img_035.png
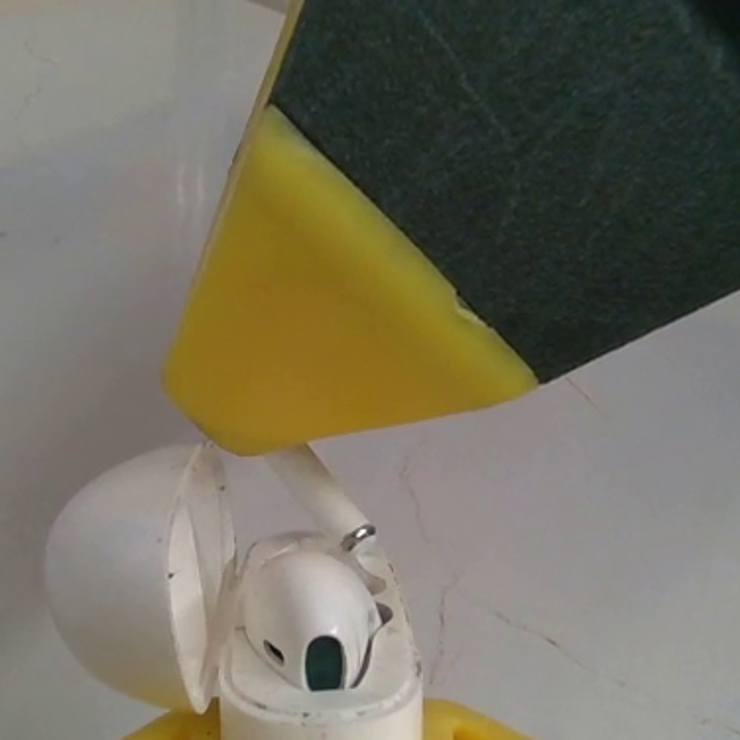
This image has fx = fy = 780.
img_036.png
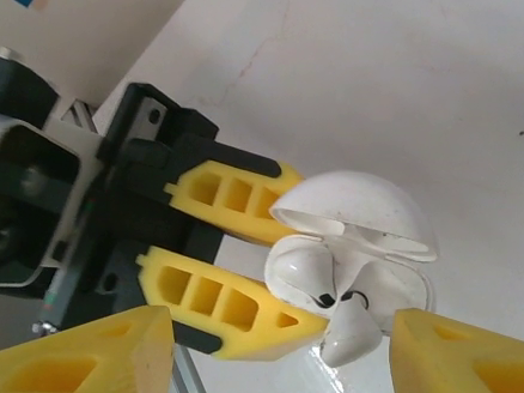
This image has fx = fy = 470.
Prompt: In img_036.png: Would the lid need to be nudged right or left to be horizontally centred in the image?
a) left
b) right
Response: a) left

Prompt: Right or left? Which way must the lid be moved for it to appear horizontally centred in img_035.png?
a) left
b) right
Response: b) right

